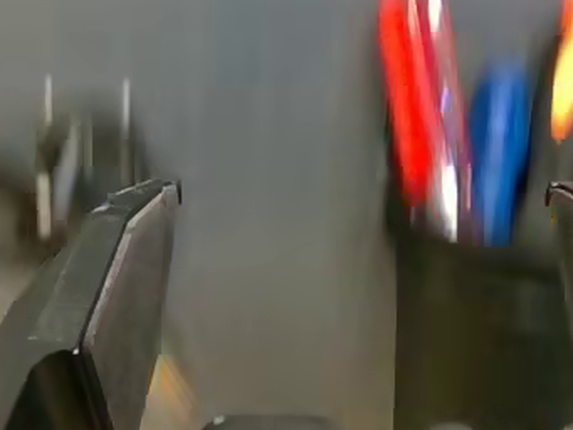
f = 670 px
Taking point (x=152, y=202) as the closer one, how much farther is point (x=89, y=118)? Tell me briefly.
Roughly 11 centimetres farther from the camera.

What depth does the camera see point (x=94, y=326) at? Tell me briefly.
Roughly 9 centimetres from the viewpoint.

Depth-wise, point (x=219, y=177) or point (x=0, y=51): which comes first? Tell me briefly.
Point (x=0, y=51), by the look of it.

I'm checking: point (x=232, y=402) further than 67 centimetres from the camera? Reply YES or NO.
NO

